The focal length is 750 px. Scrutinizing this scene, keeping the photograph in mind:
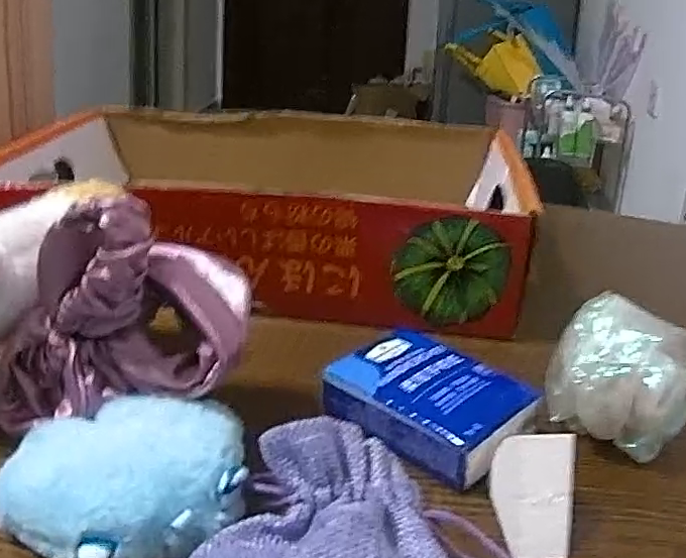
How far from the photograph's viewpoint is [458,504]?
0.264 meters

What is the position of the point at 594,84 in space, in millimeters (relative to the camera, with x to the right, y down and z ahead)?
(829, -672, 2369)

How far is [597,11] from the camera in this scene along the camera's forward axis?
2460 millimetres

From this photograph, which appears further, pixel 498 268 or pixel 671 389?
pixel 498 268

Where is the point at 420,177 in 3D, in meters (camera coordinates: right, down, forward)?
(0.060, -0.081, 0.587)

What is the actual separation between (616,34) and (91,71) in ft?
6.936

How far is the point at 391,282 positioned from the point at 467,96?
2753 mm

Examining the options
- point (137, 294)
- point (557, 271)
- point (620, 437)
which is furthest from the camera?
point (557, 271)

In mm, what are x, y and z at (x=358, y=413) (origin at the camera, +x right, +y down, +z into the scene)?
(6, 53, 297)

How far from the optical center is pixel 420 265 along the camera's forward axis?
37.7 cm

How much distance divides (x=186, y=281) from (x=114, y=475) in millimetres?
78

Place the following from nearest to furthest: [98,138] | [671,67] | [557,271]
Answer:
[557,271] < [98,138] < [671,67]

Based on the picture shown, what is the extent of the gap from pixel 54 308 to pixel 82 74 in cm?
301.7

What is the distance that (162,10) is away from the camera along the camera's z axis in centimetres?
384.4

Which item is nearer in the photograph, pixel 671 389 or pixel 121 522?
pixel 121 522

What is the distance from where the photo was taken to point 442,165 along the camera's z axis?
1.907 ft

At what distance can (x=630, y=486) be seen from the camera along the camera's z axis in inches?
10.95

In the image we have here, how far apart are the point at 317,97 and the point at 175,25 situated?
4.066 ft

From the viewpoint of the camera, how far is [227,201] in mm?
374

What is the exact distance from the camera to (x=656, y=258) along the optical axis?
534 millimetres

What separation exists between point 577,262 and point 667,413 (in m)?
0.249

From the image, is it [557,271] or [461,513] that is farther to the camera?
[557,271]

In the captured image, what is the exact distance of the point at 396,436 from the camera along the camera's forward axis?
0.933 feet
